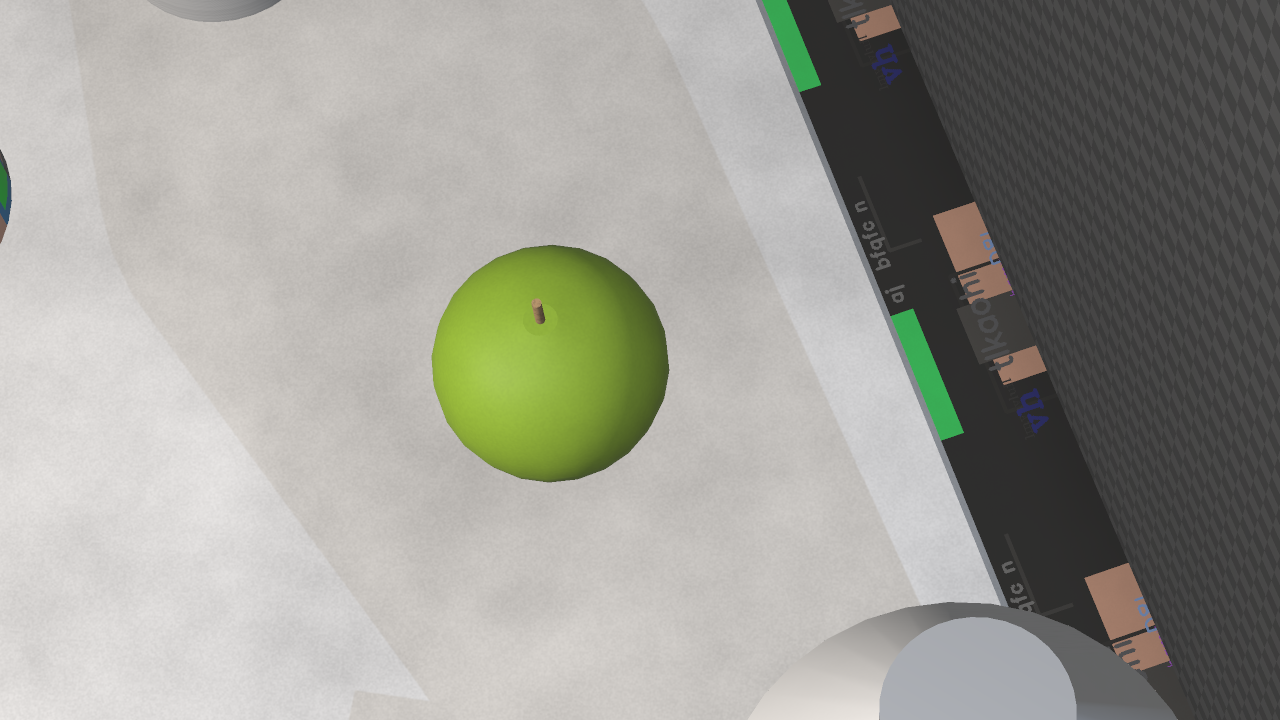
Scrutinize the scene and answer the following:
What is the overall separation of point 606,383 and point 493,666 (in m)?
0.082

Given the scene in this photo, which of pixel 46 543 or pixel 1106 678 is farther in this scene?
pixel 46 543

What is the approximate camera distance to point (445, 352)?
81.0cm

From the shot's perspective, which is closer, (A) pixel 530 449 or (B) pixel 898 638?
(B) pixel 898 638

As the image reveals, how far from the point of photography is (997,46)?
1.518m

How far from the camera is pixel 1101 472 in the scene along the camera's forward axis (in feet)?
5.281

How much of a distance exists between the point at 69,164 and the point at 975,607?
0.396 metres

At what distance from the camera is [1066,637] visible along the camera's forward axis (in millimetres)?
564

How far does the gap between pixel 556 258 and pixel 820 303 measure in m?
0.084

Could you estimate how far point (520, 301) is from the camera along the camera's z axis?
2.633ft

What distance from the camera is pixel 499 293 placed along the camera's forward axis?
2.642 ft

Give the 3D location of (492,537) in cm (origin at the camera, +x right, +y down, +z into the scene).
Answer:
(-3.8, 4.6, 83.8)

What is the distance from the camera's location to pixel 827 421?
844 millimetres

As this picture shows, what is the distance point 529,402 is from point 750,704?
0.096 metres

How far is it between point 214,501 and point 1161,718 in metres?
0.352

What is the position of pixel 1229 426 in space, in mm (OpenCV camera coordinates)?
(242, 27, 1320)

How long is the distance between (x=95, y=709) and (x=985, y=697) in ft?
1.278

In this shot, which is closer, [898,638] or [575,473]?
[898,638]

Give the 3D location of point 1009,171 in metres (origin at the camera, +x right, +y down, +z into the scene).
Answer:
(0.183, -0.093, 1.587)

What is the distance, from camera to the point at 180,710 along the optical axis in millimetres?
825

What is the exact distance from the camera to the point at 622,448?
815mm
